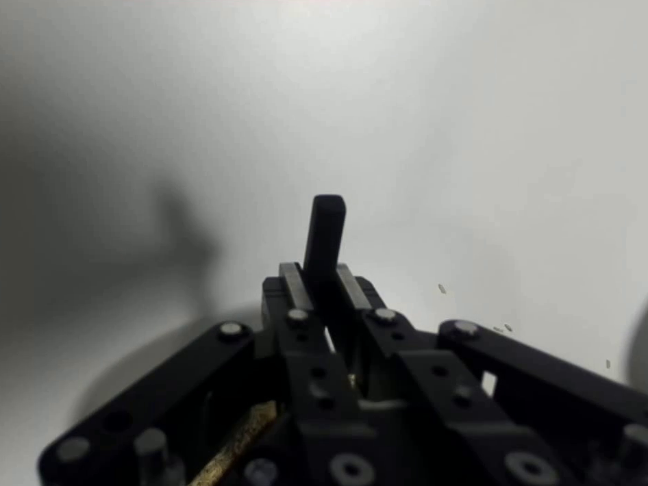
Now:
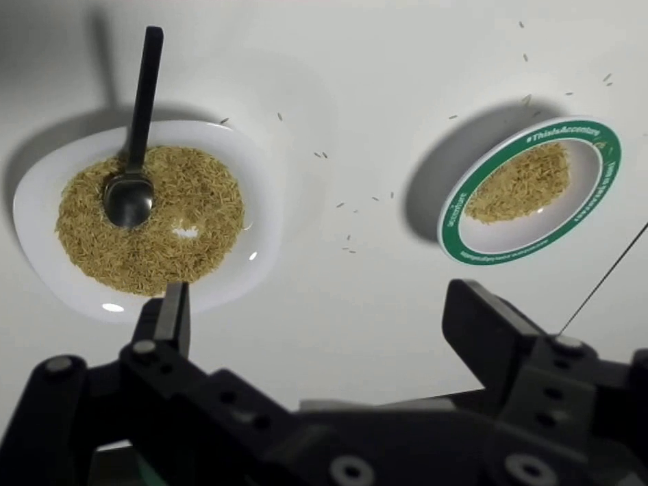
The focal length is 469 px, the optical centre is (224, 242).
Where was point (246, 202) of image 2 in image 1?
hidden
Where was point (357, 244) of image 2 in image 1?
hidden
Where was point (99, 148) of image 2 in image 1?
hidden
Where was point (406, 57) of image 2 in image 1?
[607, 182]
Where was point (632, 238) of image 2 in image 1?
out of view
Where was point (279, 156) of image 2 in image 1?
hidden
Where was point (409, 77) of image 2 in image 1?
[614, 207]
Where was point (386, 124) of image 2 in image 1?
[589, 273]
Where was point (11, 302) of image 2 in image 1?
out of view
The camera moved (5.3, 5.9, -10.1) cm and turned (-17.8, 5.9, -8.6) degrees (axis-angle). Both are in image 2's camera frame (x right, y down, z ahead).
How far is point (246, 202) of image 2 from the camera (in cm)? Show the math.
Match in image 1: hidden, so can't triangulate
Depth by eye ≈ 40.7 cm
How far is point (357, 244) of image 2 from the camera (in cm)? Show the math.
Match in image 1: hidden, so can't triangulate
Depth by eye ≈ 49.5 cm
